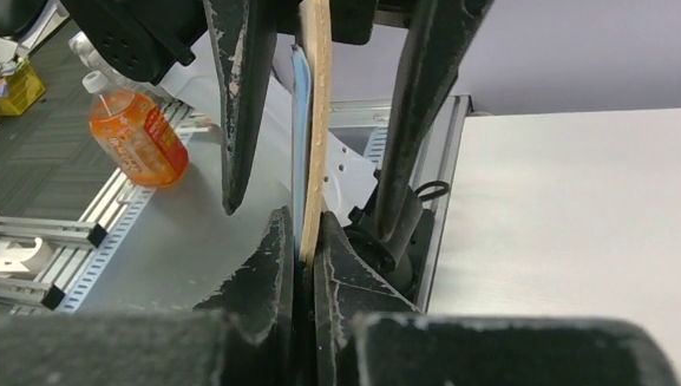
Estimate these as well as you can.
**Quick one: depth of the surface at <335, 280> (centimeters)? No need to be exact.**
Around 9 cm.

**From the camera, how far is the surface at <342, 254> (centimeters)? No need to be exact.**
Roughly 11 cm.

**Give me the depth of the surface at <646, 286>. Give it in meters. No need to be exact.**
I'd say 0.49 m.

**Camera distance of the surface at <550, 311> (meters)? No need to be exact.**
That's 0.50 m.

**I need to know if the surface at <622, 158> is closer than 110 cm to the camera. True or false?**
true

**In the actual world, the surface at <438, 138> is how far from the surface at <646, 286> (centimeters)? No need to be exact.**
They're about 30 cm apart.

